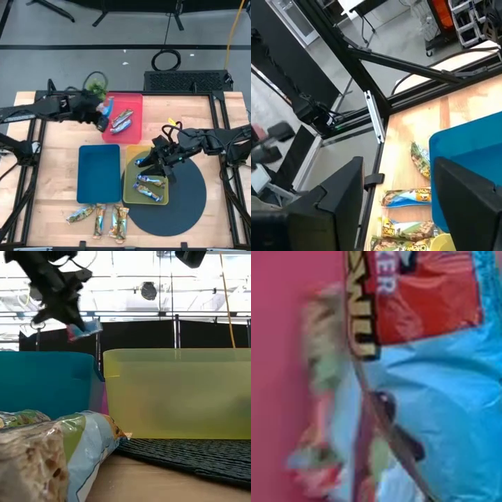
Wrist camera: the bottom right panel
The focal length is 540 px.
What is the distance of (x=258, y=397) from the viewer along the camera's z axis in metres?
0.300

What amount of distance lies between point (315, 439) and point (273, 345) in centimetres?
7.0

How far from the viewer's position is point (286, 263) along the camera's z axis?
0.335 m

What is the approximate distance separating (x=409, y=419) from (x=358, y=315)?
0.018 metres

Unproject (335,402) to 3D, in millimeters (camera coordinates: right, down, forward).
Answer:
(-20, 14, 281)

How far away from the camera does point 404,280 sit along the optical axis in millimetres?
84

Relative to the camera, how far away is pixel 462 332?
0.083m

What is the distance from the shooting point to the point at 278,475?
284 mm

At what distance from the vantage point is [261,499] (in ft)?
0.909

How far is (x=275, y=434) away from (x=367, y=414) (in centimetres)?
5.1

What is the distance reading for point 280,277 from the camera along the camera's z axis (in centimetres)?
33.1

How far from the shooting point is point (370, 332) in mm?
86

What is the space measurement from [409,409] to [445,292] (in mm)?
19

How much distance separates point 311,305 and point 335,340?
35 mm

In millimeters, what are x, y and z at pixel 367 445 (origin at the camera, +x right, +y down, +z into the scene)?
(-4, 36, 280)

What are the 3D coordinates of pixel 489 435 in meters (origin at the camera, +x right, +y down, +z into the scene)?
(0.017, 0.009, 0.081)

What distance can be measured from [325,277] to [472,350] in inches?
10.38

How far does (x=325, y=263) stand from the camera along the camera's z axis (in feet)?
1.115
